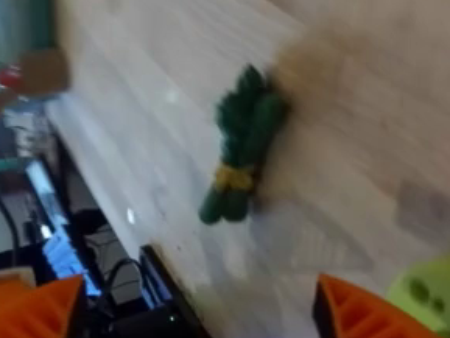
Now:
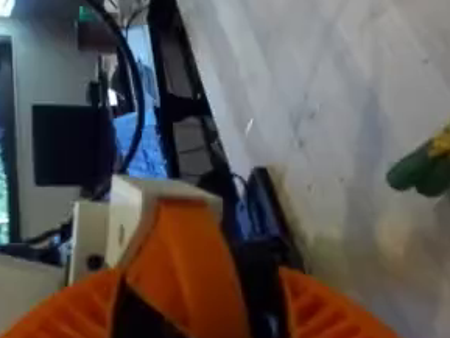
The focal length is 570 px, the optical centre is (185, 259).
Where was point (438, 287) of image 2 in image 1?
[273, 291]
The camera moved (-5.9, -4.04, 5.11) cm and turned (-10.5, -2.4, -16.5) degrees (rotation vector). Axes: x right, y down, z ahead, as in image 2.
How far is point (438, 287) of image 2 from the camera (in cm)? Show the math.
In image 1: (273, 291)
Lens distortion: small
Corrected for the turn = (273, 291) rotated by (10.5, 2.4, 16.5) degrees = (300, 215)
Shift in x = 300 - 438 = -138 px
Pixels from centre = 300 - 185 = 115 px
Depth = (focal length · move right - pixels from centre · move ahead) / shift = (570 · (-5.9) - 115 · 5.11) / (-138) = (-3363 - 587.65) / (-138) = -3950.65 / (-138) = 28.6 cm
